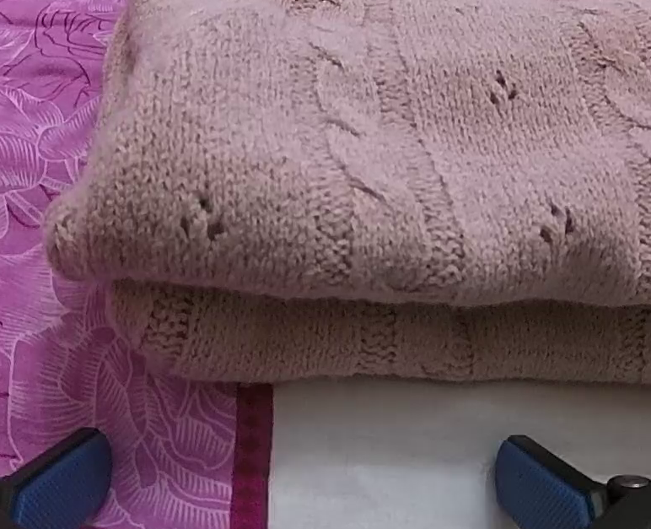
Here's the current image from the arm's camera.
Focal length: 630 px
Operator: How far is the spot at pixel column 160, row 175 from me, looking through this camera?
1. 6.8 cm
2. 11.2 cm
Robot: 2
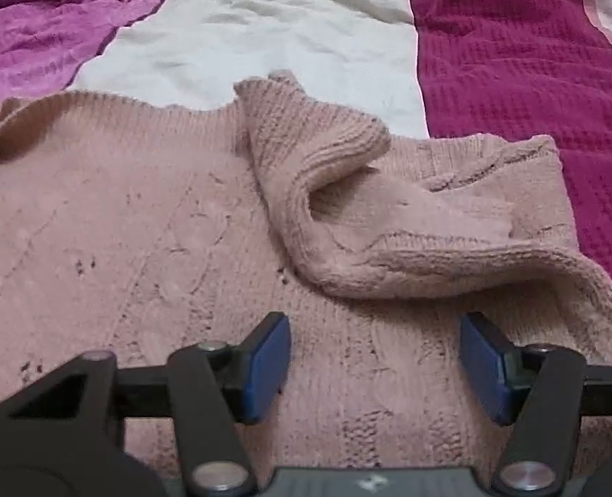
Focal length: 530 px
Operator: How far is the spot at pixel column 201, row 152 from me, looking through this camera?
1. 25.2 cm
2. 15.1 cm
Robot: 1
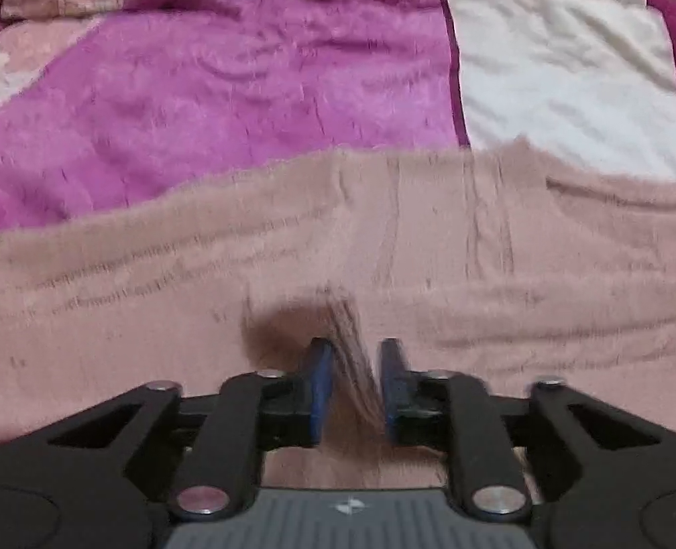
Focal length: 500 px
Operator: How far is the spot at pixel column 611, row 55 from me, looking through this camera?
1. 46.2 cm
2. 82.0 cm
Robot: 1
